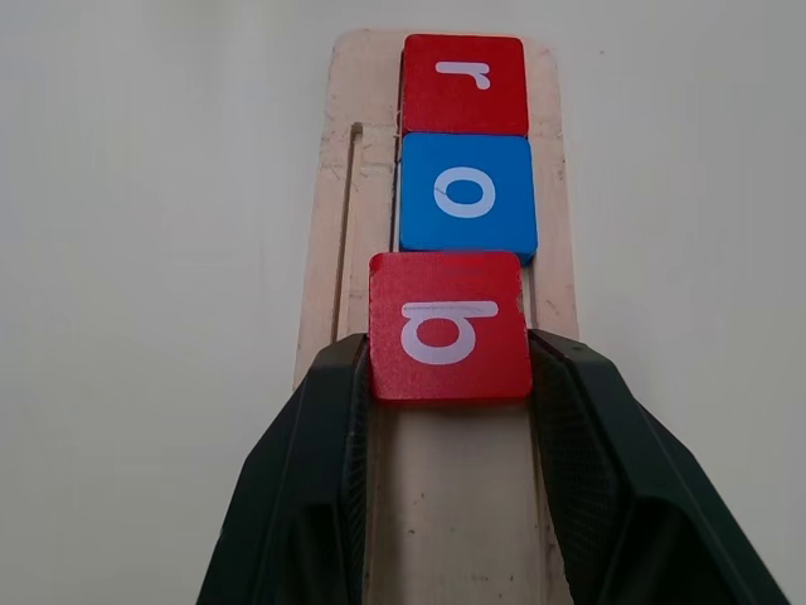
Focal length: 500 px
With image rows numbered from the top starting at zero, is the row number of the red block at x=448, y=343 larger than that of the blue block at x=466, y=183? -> yes
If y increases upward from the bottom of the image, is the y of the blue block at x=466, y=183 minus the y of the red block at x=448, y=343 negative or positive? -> positive
